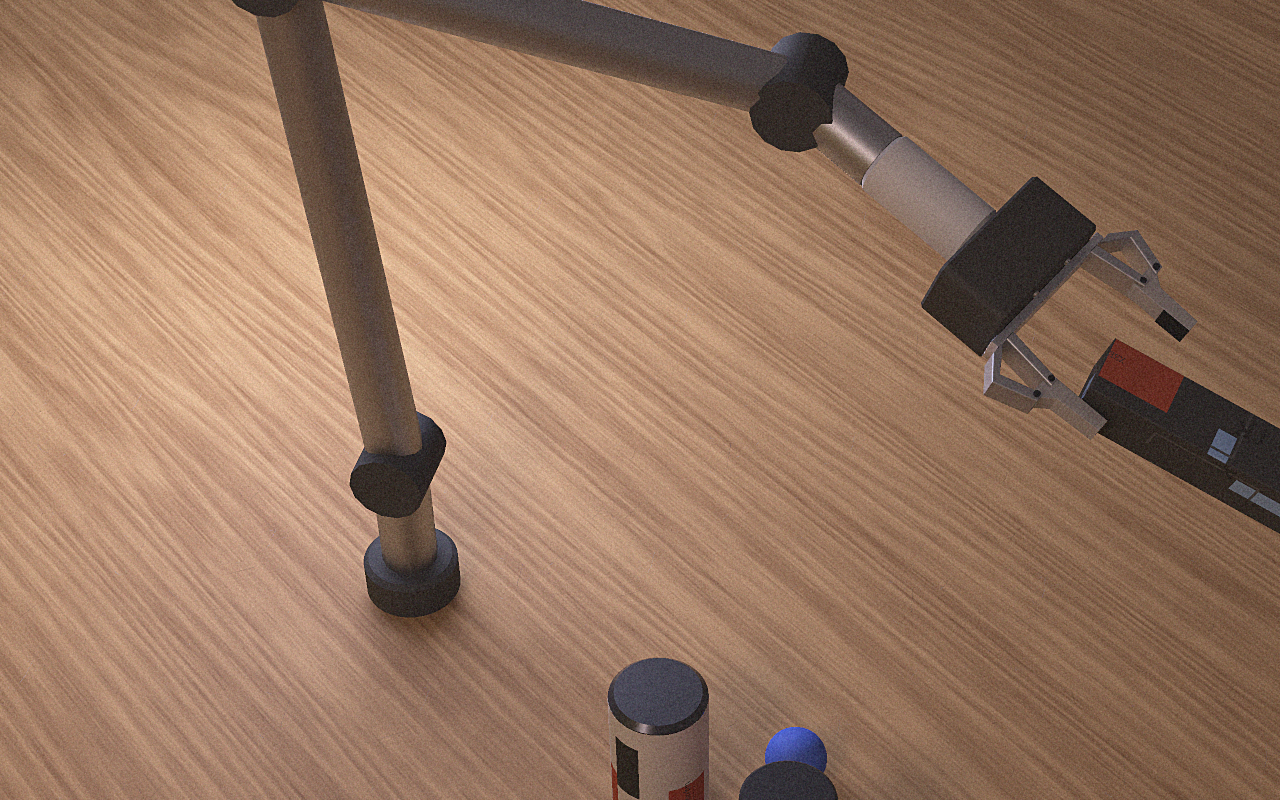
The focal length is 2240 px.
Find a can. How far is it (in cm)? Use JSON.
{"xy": [659, 732], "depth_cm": 143.3}
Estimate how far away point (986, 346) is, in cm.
139.4
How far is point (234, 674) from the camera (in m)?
1.64
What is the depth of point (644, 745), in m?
1.44
